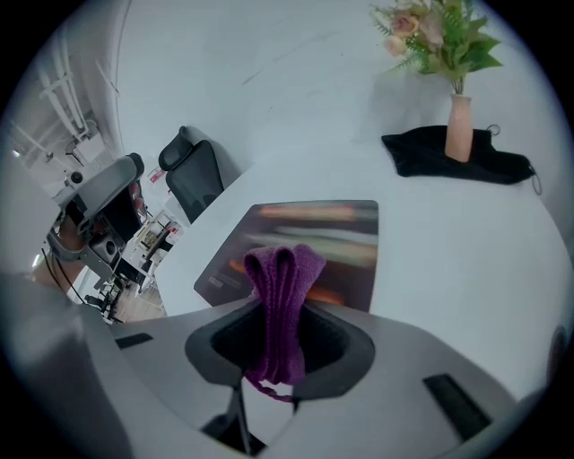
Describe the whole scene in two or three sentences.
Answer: A gripper holds a folded purple cloth over a white table with a dark, patterned mat on it. Toward the back of the table, a pinkish vase of flowers and greenery stands on a black fabric item. Office chairs and a cluttered room are visible on the left.
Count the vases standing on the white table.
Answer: One vase.
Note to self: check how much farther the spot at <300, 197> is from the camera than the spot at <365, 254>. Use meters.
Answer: 0.117 metres
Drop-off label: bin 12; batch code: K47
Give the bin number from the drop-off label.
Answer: Bin 12
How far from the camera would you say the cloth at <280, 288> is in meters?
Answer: 0.087 metres
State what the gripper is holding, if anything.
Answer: The gripper is holding a folded purple cloth.
